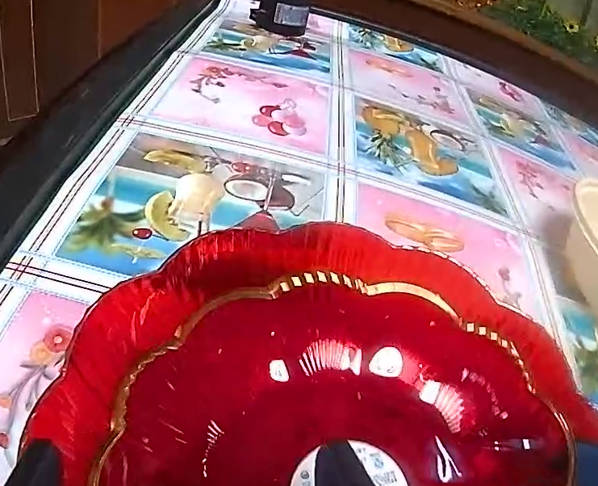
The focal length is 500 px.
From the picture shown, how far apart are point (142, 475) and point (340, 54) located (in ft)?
1.628

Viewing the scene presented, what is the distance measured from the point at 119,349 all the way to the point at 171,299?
1.06 inches

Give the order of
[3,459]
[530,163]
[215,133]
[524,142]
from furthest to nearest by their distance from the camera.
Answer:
[524,142]
[530,163]
[215,133]
[3,459]

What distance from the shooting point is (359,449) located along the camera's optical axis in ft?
0.551

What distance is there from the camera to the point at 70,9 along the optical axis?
1209 mm

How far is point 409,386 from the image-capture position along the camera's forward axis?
0.185 metres

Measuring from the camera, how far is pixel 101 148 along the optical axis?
0.944 feet

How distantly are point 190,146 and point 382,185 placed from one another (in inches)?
5.07

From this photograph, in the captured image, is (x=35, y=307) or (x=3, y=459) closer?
(x=3, y=459)

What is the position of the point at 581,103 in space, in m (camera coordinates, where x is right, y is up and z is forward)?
(0.869, 0.440, 1.288)

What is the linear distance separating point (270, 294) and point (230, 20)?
46.0 cm

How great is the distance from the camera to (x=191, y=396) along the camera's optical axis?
0.500 feet

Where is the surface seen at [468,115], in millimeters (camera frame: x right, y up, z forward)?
(184, 138, 499)

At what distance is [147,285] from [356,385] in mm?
86

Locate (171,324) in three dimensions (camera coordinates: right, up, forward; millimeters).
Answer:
(-42, -27, 160)

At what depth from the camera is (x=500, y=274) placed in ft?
0.979

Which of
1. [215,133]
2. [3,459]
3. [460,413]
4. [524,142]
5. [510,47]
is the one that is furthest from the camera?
[510,47]

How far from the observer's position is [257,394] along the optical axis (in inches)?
6.57

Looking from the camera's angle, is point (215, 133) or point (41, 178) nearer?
point (41, 178)

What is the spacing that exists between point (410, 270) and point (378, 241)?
0.056 ft

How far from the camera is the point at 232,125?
0.343 m

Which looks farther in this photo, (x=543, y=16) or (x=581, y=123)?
(x=543, y=16)

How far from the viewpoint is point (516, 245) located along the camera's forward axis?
1.080 feet
